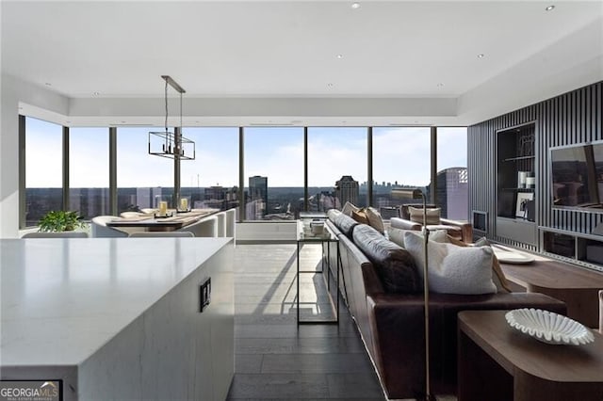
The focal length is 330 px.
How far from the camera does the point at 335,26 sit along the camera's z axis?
3766mm

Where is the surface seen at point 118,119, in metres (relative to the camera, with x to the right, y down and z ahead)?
(-3.70, -1.64, 6.72)

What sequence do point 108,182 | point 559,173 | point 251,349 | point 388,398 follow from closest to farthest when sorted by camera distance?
point 388,398, point 251,349, point 559,173, point 108,182

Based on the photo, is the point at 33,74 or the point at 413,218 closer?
the point at 33,74

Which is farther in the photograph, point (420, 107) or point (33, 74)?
point (420, 107)

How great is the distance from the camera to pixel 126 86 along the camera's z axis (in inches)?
230

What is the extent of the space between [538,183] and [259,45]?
4.80 m

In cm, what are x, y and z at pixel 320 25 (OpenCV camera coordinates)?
(22, -197, 374)

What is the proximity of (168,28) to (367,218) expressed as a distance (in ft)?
11.0

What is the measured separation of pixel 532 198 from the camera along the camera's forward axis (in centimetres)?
558

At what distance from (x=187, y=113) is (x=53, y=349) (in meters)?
6.49

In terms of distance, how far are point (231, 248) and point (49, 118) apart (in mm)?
6689

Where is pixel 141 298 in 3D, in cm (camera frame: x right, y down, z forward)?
(-42, 26, 88)

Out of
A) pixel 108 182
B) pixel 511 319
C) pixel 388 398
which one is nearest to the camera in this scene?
pixel 511 319

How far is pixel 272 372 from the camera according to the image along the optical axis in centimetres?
221

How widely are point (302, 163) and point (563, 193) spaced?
4.87 metres

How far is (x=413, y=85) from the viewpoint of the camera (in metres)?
5.82

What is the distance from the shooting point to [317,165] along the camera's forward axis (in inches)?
308

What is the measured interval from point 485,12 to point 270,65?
276cm

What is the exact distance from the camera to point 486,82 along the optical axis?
5.57 metres

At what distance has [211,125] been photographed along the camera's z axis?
7.43 meters

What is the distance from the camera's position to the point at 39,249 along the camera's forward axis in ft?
5.21

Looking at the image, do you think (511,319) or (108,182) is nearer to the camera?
(511,319)
